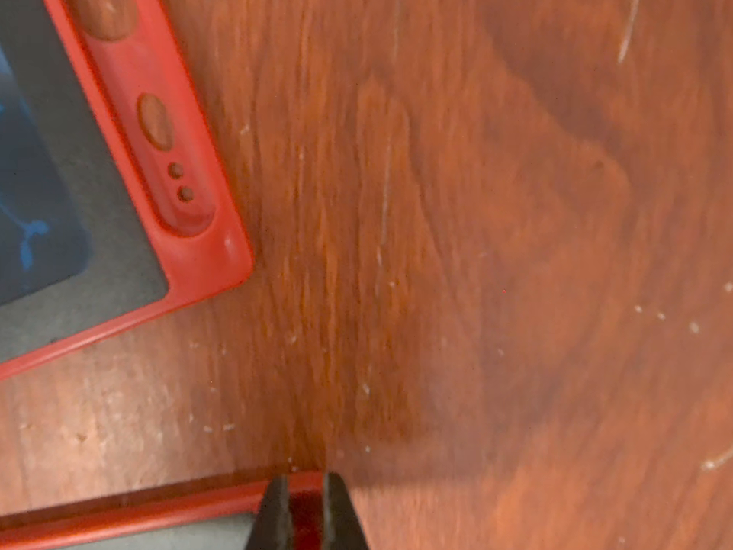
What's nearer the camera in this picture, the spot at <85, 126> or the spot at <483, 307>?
Of the two, the spot at <85, 126> and the spot at <483, 307>, the one nearest the camera is the spot at <85, 126>.
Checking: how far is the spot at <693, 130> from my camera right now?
Looking through the camera, the spot at <693, 130> is about 3.7 inches away.
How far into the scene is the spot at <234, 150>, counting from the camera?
The camera sees the spot at <234, 150> at a depth of 3.3 inches.
